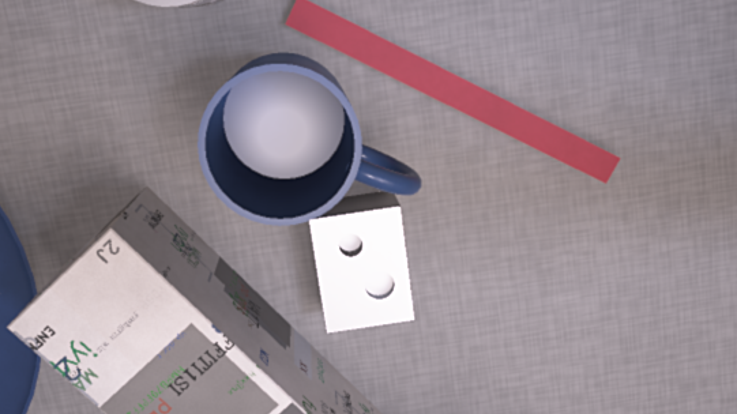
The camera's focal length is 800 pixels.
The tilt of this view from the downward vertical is 15°.
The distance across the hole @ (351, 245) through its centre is 0.013 m.
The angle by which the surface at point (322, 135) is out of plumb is 90°.
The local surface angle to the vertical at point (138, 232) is 0°.
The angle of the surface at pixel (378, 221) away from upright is 90°.
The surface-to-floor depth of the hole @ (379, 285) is 0.007 m.
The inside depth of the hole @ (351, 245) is 0.011 m.
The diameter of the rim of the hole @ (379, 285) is 0.016 m.
